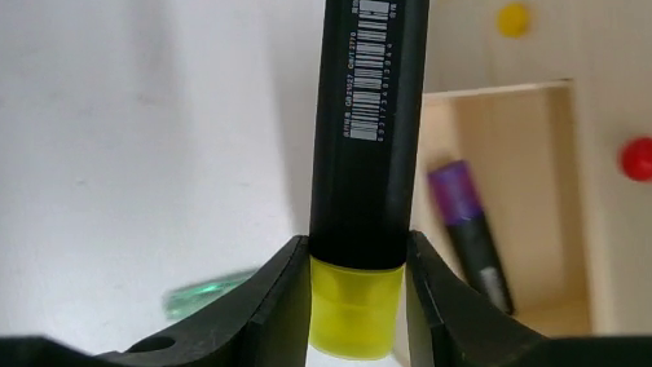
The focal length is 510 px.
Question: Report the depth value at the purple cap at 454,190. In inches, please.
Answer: 12 inches from the camera.

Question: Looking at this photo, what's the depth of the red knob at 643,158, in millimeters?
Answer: It's 207 millimeters away.

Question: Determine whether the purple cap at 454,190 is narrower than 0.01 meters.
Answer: No

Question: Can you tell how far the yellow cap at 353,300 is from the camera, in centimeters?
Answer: Roughly 13 centimeters.

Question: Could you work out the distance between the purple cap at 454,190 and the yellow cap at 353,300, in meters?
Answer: Somewhere around 0.18 meters.

